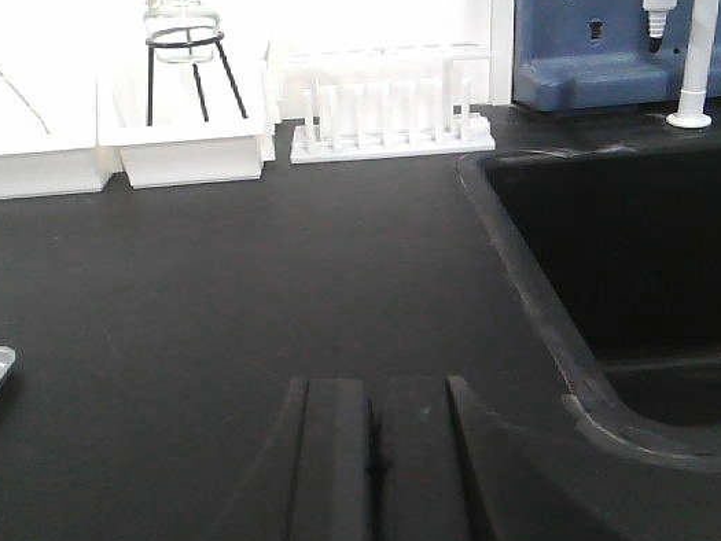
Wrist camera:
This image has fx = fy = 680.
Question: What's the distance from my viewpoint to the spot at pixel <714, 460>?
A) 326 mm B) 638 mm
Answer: A) 326 mm

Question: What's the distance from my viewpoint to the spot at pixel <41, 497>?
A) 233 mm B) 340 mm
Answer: B) 340 mm

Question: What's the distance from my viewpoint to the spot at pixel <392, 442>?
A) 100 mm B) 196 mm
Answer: A) 100 mm

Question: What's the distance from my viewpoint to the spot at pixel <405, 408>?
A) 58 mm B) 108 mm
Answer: B) 108 mm

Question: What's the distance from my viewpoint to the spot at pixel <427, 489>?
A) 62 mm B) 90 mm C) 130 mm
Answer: B) 90 mm

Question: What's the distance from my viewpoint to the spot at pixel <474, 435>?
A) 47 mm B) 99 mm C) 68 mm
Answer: B) 99 mm

